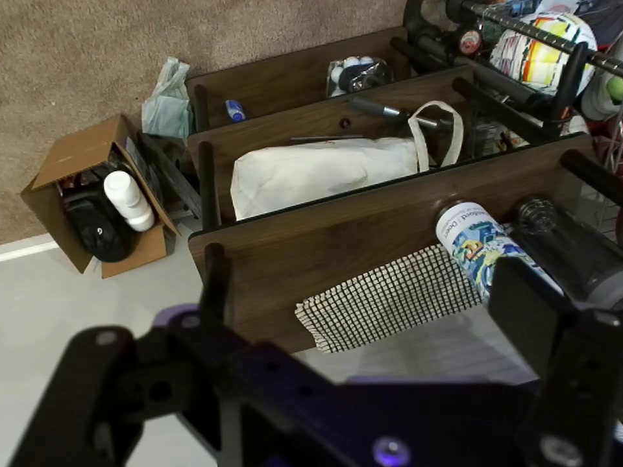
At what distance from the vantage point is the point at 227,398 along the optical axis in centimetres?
9.6

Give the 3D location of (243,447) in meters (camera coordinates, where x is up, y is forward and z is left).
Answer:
(-0.046, 0.101, 0.015)

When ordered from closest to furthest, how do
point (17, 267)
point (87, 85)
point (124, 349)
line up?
point (124, 349) < point (87, 85) < point (17, 267)

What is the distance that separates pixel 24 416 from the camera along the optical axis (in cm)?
89.2

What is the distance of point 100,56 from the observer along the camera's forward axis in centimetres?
86.0

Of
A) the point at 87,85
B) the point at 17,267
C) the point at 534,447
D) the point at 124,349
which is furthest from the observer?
the point at 17,267

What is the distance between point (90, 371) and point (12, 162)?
1050 mm

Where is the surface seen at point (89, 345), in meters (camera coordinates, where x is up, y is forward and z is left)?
(-0.025, 0.101, 0.049)

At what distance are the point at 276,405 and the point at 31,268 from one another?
1327 mm

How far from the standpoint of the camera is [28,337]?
103.3cm

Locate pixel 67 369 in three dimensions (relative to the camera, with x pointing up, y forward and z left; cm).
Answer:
(-2.8, 9.5, 5.0)

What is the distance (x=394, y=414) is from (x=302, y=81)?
773 mm

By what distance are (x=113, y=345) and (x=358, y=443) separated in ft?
0.195

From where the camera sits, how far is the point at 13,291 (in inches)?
44.48

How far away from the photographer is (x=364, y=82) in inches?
29.61

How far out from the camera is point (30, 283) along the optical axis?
1.154 meters

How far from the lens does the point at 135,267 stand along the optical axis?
1229 millimetres

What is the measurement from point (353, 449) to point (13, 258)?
4.580 feet

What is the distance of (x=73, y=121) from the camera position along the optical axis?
0.926 meters

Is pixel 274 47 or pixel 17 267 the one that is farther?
pixel 17 267

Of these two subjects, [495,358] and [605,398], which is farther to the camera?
[495,358]

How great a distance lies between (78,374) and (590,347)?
0.352 ft
